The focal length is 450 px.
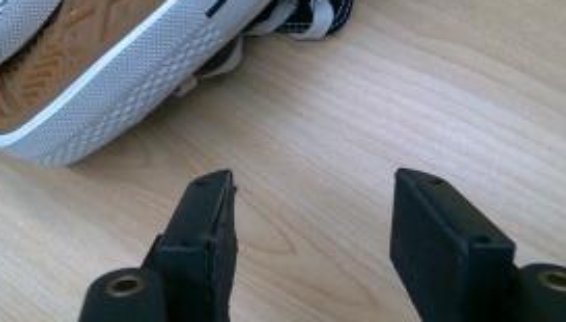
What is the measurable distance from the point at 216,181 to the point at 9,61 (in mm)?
129

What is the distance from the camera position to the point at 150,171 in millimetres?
201

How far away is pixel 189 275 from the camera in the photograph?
2.87 inches

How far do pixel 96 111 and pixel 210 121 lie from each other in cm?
6.4

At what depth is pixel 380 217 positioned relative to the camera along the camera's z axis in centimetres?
19.4

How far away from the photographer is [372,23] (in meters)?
0.223

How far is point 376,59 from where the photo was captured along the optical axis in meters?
0.217

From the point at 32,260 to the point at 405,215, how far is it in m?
0.165

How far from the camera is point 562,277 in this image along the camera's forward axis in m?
0.069

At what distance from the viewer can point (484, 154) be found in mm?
201

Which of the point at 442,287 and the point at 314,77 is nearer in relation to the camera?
the point at 442,287

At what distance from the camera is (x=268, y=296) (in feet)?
0.605

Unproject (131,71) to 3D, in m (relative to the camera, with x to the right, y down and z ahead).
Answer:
(-0.049, -0.029, 0.147)

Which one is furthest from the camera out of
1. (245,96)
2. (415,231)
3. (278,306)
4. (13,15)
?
(245,96)

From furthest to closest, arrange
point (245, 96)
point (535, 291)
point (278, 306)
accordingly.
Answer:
1. point (245, 96)
2. point (278, 306)
3. point (535, 291)

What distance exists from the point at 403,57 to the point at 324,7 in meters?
0.045

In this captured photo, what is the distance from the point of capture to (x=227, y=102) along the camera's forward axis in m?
0.211

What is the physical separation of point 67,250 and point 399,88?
16.5 centimetres

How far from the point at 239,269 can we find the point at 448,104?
0.120m

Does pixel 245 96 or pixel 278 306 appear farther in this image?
pixel 245 96

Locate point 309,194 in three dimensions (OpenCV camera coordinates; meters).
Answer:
(0.012, 0.015, 0.197)

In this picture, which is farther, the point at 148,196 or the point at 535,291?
the point at 148,196

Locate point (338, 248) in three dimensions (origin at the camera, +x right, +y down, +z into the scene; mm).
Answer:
(24, 37, 190)
